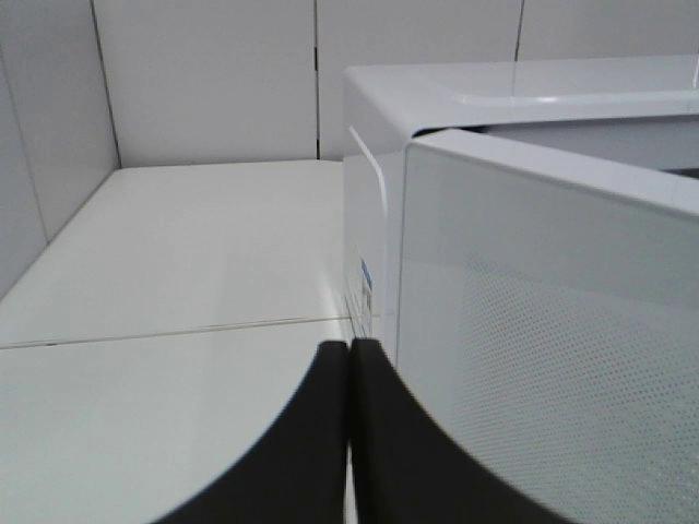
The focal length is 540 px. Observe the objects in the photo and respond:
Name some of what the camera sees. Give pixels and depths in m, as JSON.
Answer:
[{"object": "door", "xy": [545, 328], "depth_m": 0.218}, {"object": "tiled wall", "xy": [218, 76], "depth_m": 0.997}]

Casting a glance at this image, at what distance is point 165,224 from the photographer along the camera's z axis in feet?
2.601

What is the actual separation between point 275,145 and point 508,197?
89.6 centimetres

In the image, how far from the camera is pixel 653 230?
6.79 inches

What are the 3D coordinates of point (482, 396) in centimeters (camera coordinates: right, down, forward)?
(6.4, 7.5, 25.8)

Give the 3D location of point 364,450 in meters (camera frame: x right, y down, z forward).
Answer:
(0.003, 0.033, 0.084)

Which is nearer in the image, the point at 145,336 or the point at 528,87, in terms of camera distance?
the point at 528,87

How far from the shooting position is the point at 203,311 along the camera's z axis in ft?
1.895

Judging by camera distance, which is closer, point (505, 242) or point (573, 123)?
point (505, 242)

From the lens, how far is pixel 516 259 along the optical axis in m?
0.220

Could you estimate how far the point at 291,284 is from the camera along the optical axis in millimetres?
631

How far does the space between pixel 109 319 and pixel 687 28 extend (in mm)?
1131

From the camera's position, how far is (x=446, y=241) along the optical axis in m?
0.250

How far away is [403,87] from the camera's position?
0.374 meters

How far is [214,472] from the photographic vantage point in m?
0.386

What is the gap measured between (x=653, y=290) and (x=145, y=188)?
888 mm

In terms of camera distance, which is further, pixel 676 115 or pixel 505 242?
pixel 676 115

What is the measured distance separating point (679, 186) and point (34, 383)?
1.643 feet
